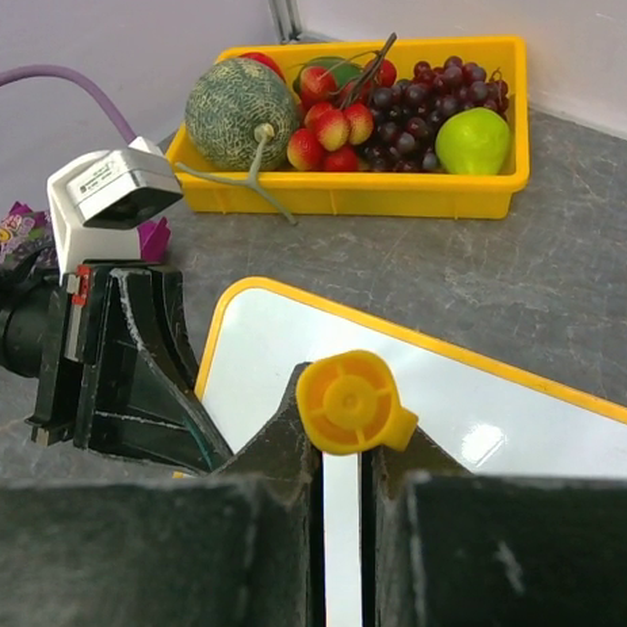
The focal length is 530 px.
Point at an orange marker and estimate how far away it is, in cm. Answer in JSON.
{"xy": [351, 405], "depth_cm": 8.9}
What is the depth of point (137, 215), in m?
0.274
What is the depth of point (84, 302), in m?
0.254
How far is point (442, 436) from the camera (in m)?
0.245
